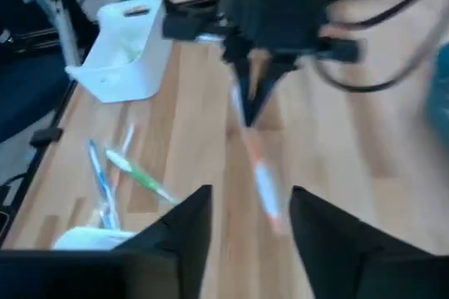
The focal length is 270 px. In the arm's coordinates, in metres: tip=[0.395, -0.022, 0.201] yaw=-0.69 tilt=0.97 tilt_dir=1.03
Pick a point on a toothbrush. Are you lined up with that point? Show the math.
Toothbrush: pixel (129, 167)
Spot straight below the gripper: (278, 280)
Offset right in the image ~ -0.198 m
Offset up in the image ~ 0.153 m
Image right, in the arm's axes = (cos(yaw), sin(yaw)) = (cos(-0.69), sin(-0.69)) = (0.771, -0.637)
Image up, in the arm's axes = (-sin(yaw), cos(yaw)) = (0.637, 0.771)
Move = offset right * image right + offset up * image up = -0.198 * (0.771, -0.637) + 0.153 * (0.637, 0.771) = (-0.055, 0.244) m
Goal = tip + move = (0.395, -0.022) + (-0.055, 0.244) = (0.340, 0.222) m
Length of the move = sqrt((-0.055)**2 + 0.244**2) = 0.250 m
Lined up (within 0.02 m)? 0.250 >= 0.02, so no
